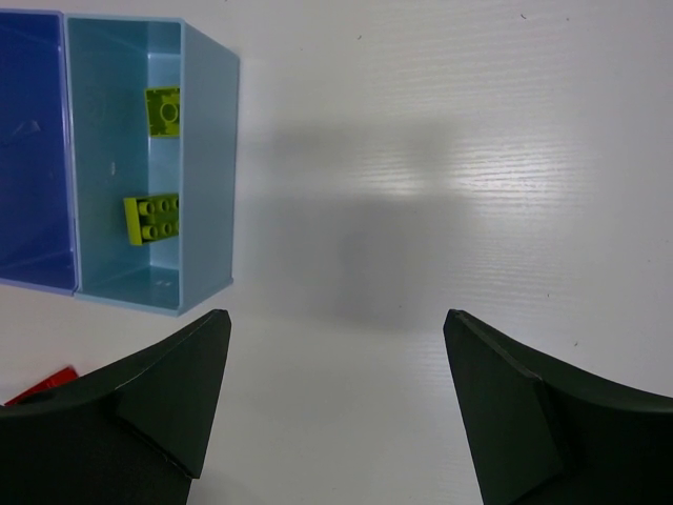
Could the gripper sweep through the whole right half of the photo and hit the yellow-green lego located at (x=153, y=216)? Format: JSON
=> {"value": "no"}
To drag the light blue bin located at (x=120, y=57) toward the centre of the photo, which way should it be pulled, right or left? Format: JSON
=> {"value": "right"}
